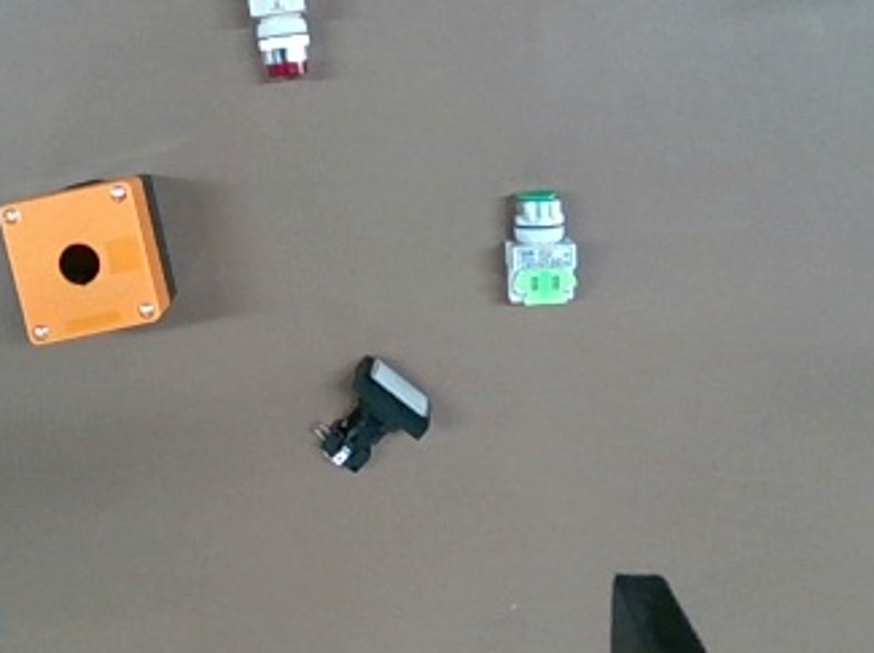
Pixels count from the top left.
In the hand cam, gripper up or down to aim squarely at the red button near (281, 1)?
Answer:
up
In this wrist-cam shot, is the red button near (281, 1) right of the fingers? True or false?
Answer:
false
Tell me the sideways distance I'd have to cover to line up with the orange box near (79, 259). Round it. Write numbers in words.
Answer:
left: fifteen centimetres
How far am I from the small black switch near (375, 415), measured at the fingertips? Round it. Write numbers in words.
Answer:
forty-five centimetres
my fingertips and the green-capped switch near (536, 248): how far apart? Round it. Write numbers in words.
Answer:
forty-five centimetres
